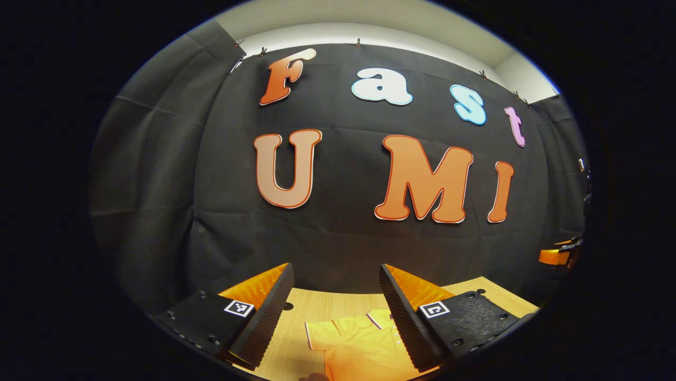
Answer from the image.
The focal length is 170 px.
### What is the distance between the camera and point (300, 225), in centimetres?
58.2 centimetres

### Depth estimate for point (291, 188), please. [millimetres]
583 millimetres

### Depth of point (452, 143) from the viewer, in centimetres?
49.5 centimetres

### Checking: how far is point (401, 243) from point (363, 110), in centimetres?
56.2 centimetres

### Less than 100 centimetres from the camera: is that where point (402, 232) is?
yes

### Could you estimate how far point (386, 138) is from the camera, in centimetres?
52.3 centimetres

